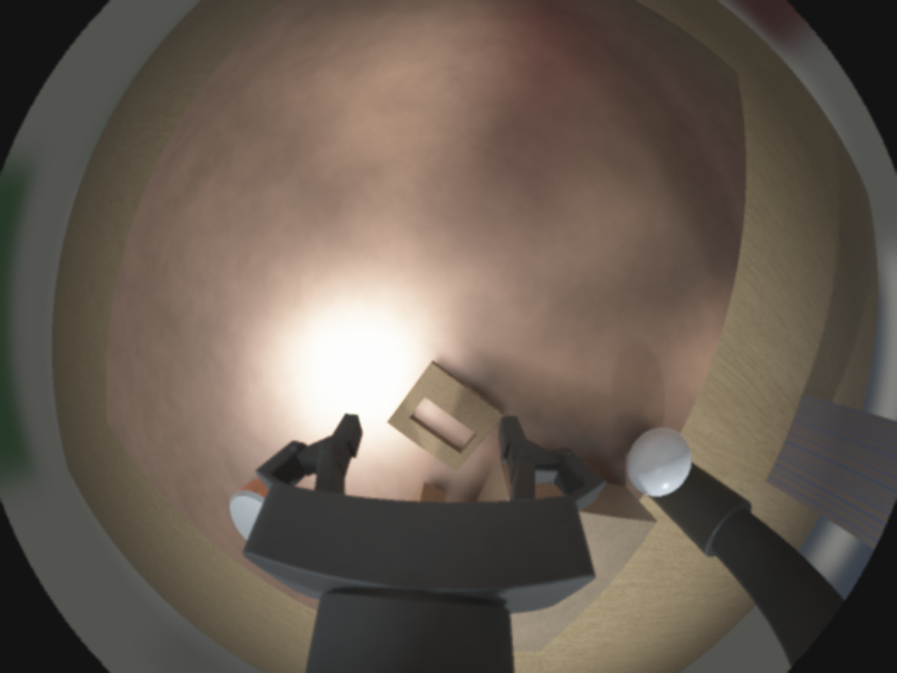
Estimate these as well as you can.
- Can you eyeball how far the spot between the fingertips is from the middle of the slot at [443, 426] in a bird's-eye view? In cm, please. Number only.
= 2.9
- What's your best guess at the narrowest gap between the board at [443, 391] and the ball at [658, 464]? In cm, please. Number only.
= 11.2
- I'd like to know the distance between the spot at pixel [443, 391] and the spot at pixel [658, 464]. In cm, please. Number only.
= 17.1
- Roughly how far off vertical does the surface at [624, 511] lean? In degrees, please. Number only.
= 1
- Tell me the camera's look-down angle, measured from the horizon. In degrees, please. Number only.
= 85
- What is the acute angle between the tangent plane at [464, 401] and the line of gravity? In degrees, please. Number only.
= 90
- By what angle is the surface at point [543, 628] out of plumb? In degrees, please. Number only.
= 90
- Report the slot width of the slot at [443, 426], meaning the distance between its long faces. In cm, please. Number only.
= 2.0
